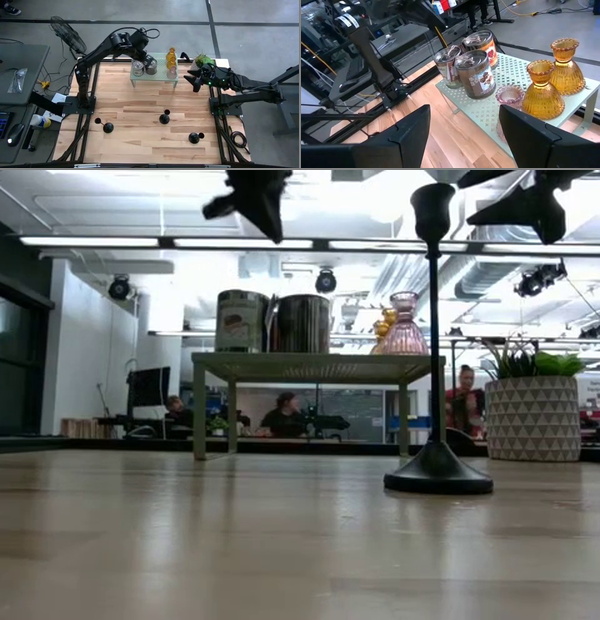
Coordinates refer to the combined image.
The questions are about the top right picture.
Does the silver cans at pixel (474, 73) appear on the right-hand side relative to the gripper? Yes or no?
Yes

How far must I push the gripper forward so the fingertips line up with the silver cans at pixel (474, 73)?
20.3 centimeters more.

